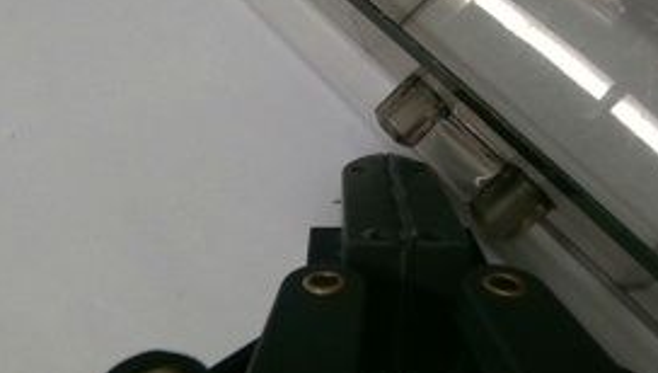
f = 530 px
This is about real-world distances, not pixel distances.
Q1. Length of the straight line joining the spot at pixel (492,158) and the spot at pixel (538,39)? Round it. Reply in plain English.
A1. I get 4cm.

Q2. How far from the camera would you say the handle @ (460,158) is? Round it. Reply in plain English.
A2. Maybe 9cm.

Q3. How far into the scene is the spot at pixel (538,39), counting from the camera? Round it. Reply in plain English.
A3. That's 11cm.

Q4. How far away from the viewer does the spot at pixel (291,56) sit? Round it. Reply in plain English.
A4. Roughly 13cm from the viewpoint.

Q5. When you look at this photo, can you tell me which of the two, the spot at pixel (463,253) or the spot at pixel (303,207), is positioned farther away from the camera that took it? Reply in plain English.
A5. That's the spot at pixel (303,207).

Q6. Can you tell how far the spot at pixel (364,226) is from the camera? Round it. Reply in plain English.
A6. Its depth is about 8cm.

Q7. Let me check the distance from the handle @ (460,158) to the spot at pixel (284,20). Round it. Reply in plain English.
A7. The distance is about 7cm.

